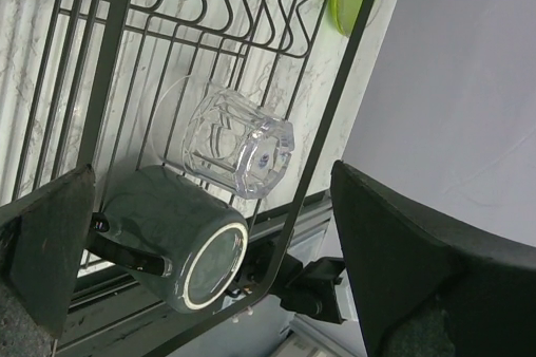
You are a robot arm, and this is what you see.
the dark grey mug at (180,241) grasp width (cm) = 8.0
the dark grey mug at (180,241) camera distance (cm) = 28.2
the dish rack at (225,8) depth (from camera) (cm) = 38.5
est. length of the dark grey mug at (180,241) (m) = 0.118
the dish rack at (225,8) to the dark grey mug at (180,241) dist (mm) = 215
